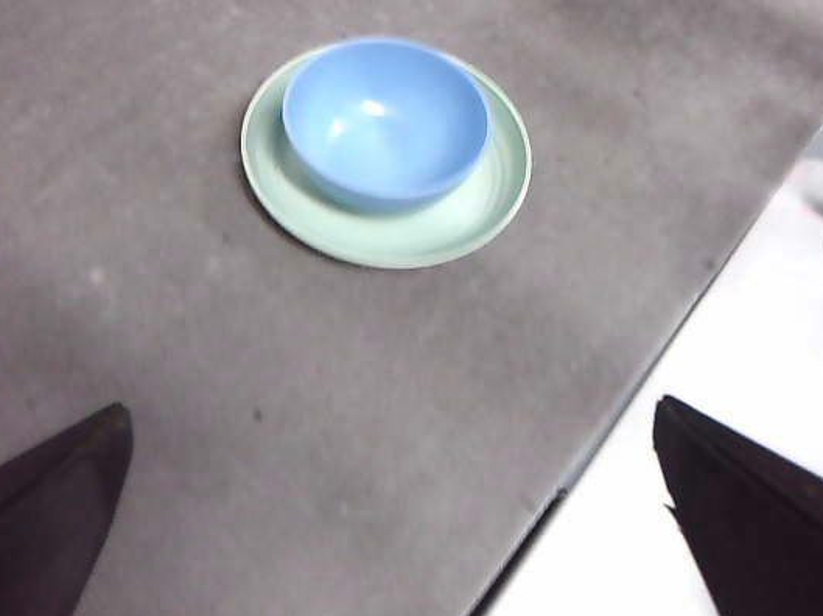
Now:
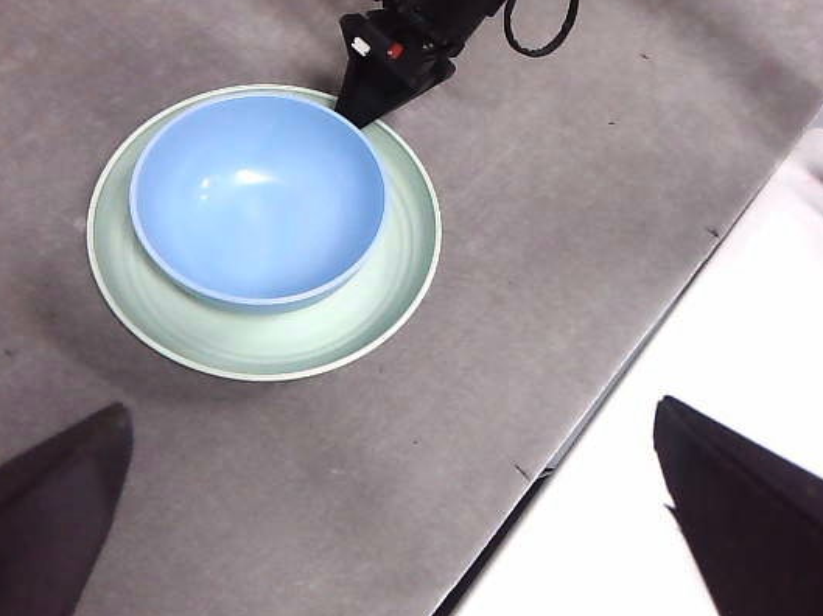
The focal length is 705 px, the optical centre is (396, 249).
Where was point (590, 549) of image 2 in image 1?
[596, 583]
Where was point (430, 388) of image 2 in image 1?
[436, 426]
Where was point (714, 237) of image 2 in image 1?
[710, 271]
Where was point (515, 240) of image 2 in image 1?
[516, 278]
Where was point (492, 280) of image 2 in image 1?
[494, 319]
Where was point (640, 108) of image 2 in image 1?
[634, 145]
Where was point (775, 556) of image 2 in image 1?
on the gripper
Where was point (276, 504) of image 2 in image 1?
[290, 545]
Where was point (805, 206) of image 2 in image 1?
[798, 236]
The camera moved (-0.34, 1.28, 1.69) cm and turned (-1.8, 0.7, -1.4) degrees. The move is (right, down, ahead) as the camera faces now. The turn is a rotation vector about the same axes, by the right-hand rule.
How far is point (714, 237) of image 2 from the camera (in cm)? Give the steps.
Same point in image 1: (710, 271)
Lens distortion: small
Without the rotation = (710, 271) rotated by (1.8, -0.7, 1.4) degrees = (699, 256)
Disparity in y = 256 - 237 = 19 px
Pixels from centre = 256 - 249 = 7 px
Depth = (focal length × move down - pixels from centre × move ahead) / disparity = (705 × 1.28 - 7 × 1.69) / 19 = (902.4 - 11.83) / 19 = 890.57 / 19 = 46.9 cm
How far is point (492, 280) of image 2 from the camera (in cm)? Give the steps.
Same point in image 1: (494, 319)
Lens distortion: small
Without the rotation = (494, 319) rotated by (1.8, -0.7, 1.4) degrees = (484, 299)
Disparity in y = 299 - 280 = 19 px
Pixels from centre = 299 - 249 = 50 px
Depth = (focal length × move down - pixels from centre × move ahead) / disparity = (705 × 1.28 - 50 × 1.69) / 19 = (902.4 - 84.5) / 19 = 817.9 / 19 = 43.0 cm
